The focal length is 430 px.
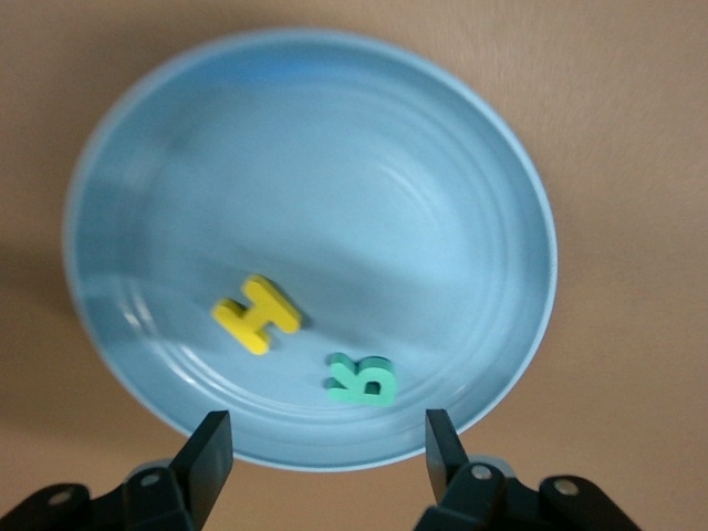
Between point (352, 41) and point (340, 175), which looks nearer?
point (352, 41)

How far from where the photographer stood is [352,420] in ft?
0.737

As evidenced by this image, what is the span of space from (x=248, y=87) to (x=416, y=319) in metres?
0.122

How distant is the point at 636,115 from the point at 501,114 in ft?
0.174

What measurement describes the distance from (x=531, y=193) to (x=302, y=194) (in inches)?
3.54

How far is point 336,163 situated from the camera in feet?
0.569

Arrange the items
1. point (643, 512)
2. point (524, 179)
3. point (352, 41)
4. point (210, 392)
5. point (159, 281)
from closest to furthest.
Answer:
point (352, 41)
point (524, 179)
point (159, 281)
point (210, 392)
point (643, 512)

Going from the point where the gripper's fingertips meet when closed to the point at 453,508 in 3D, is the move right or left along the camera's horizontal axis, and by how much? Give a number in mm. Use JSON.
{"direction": "right", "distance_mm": 32}

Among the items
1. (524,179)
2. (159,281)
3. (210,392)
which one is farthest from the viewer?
(210,392)

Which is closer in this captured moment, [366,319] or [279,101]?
[279,101]

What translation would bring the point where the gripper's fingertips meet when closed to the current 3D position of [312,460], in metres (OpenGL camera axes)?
(-0.012, -0.040, -0.056)

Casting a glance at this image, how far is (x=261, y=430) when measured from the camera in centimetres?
22.2

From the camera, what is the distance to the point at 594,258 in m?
0.193

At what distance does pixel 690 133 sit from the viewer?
0.169 m

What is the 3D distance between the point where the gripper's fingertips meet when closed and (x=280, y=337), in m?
0.057

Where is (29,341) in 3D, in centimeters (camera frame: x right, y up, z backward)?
(-16.6, -3.8, -21.5)

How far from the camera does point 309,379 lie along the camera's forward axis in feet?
0.715

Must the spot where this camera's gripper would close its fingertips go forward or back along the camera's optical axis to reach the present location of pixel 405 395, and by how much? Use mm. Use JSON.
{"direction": "forward", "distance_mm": 54}

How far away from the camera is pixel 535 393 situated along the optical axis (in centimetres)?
22.6

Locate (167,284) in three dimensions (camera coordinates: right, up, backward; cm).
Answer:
(-8.6, -0.8, -19.4)

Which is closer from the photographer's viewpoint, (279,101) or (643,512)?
(279,101)

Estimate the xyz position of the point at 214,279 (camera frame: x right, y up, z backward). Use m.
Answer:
(-0.065, -0.005, -0.195)

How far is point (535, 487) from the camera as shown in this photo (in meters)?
0.257

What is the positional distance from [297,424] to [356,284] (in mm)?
86

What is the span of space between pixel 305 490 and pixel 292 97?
0.223 meters

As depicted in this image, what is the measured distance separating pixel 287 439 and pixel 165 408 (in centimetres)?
6.3

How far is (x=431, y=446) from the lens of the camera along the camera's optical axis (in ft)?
0.459
